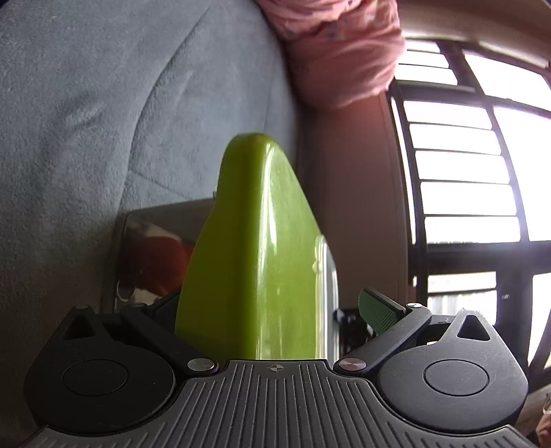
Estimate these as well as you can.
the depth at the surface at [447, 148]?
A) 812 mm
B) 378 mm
A
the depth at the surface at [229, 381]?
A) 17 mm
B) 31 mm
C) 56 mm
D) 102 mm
C
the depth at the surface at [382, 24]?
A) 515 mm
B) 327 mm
A
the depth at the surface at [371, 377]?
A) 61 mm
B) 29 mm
A
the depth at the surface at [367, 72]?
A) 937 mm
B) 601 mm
B
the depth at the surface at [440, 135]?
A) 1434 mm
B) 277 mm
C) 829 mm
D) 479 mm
C
